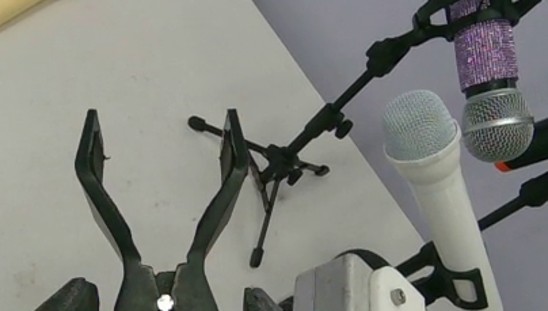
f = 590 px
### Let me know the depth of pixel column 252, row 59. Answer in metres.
0.859 m

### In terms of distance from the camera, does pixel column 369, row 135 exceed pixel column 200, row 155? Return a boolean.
true

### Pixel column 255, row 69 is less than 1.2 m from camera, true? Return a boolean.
true

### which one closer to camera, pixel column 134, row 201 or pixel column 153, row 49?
pixel column 134, row 201

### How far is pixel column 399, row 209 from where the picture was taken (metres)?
0.851 m

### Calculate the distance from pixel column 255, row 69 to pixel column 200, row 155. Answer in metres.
0.194 m

